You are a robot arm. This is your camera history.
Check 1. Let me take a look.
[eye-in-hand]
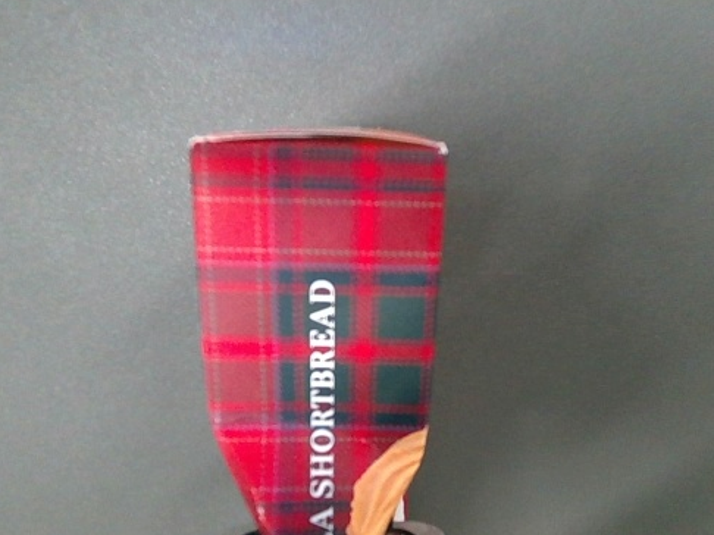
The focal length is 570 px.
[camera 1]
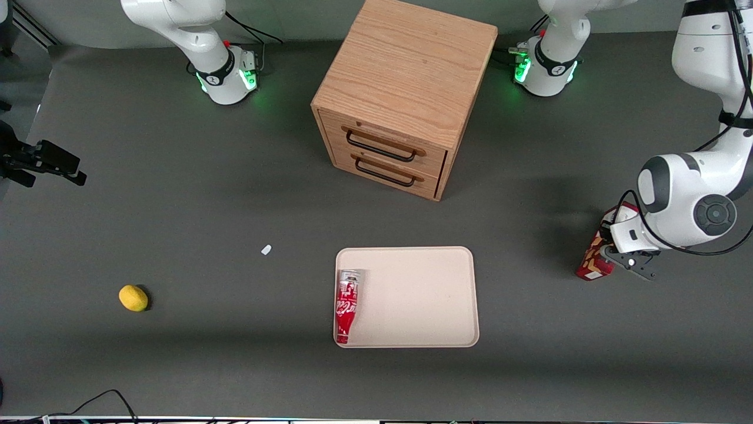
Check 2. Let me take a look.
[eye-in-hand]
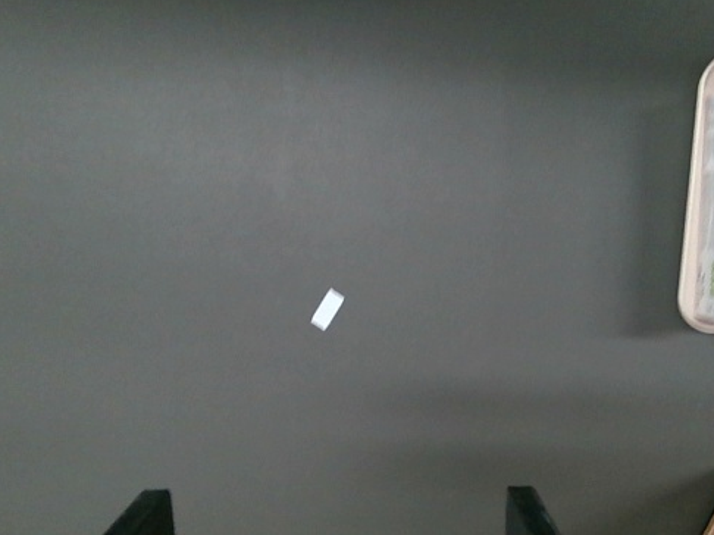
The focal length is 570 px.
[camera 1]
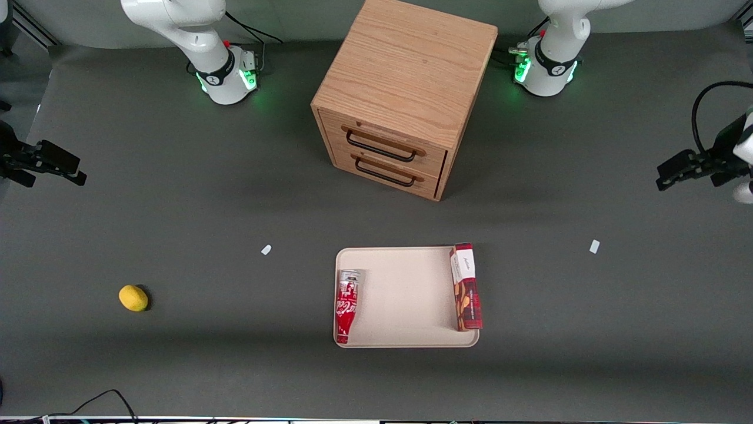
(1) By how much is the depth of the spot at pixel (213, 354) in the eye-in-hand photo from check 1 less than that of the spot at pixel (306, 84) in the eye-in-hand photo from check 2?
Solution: 46.5 centimeters
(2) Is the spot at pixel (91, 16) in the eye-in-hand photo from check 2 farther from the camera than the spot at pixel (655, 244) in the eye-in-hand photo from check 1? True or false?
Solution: true
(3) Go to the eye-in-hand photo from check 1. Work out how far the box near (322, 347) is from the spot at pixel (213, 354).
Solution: 1.8 centimeters
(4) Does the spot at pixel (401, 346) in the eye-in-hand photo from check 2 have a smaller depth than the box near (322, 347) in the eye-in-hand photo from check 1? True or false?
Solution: false
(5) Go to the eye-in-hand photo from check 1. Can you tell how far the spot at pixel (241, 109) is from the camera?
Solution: 18.6 centimeters
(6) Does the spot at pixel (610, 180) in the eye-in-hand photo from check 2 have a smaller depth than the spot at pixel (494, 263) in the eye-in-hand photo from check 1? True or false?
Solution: false
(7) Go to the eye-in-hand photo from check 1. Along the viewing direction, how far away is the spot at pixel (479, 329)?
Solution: 20.2 centimeters
